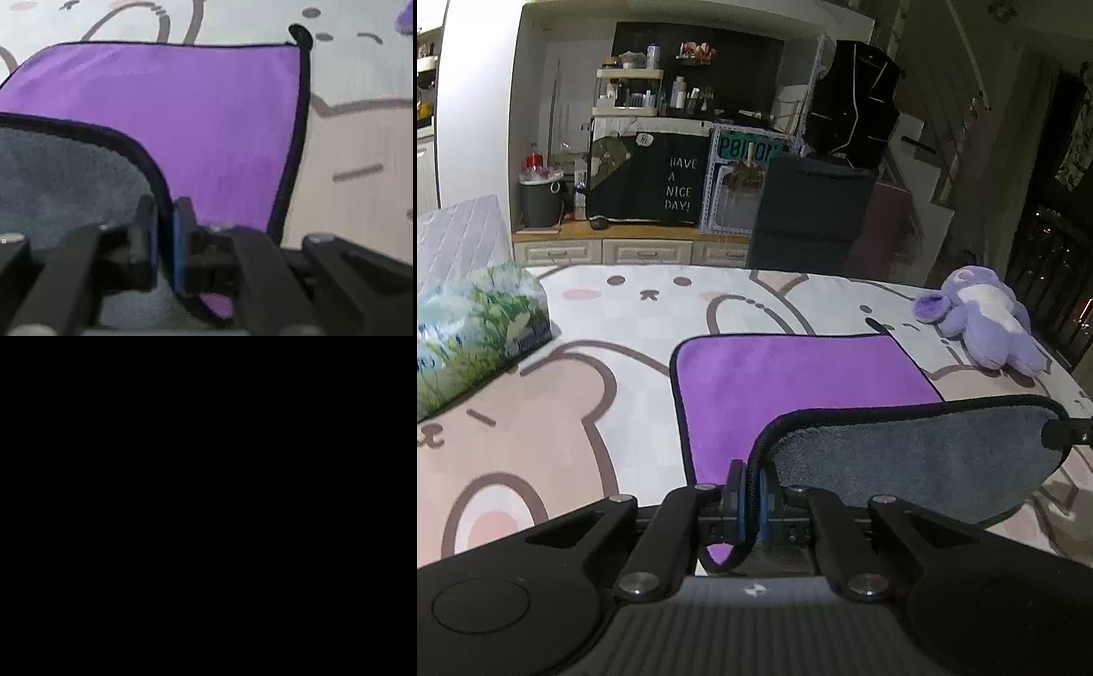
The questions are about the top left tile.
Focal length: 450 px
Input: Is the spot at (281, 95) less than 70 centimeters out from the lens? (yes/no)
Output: Yes.
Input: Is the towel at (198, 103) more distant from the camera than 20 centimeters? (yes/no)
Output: Yes.
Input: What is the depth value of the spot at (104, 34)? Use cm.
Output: 46.1
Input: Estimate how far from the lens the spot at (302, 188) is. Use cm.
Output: 29.1
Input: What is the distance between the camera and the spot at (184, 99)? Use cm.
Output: 36.1
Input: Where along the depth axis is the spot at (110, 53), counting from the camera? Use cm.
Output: 42.3
